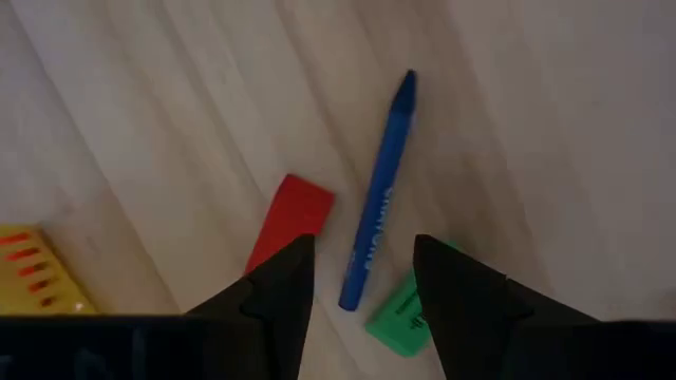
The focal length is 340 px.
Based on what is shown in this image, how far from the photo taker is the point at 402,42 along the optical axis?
11.7 centimetres

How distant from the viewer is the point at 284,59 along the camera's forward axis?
4.82 inches

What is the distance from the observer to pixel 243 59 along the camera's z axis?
12.4 cm

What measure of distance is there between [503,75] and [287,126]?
77 mm

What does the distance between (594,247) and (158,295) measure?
171 mm

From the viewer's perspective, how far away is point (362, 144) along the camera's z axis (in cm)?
12.4

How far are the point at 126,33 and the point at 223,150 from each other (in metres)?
0.057

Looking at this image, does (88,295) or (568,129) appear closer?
(568,129)

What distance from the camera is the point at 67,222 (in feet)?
0.472

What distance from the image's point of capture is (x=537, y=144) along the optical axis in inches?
4.61

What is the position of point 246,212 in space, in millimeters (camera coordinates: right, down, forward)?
(-37, 8, 134)

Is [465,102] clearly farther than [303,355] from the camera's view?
No

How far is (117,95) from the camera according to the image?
132mm

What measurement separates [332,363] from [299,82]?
0.368ft

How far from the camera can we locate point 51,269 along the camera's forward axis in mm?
139

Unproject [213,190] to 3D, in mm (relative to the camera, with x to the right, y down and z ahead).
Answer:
(-49, -1, 134)

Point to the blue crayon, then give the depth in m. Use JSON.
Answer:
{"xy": [377, 195], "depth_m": 0.121}
